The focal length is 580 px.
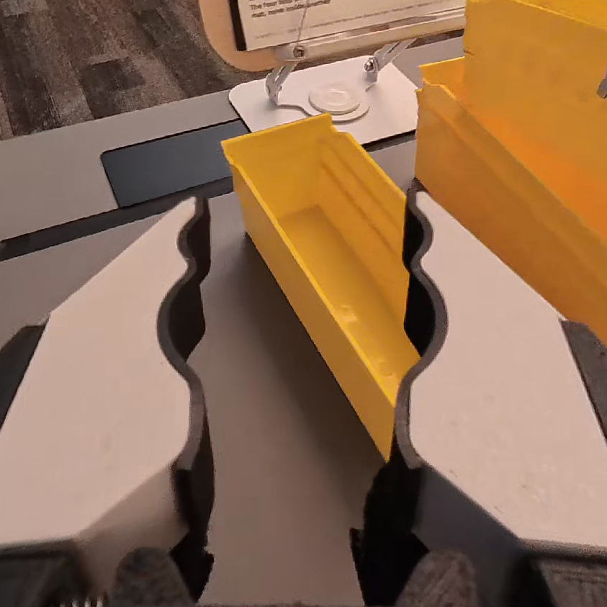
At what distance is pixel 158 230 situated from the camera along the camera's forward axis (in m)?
0.116

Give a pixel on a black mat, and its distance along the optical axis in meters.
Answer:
(165,167), 0.612 meters

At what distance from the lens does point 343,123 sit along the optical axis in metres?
0.662

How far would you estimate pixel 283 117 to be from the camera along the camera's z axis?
2.175 ft

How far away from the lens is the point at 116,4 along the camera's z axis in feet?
7.564

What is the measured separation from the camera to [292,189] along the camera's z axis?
1.793 ft

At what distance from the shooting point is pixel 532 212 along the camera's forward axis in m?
0.432

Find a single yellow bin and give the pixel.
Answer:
(322, 264)

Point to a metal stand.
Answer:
[276, 83]

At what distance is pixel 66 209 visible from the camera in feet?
1.873

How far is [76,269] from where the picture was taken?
1.719 feet
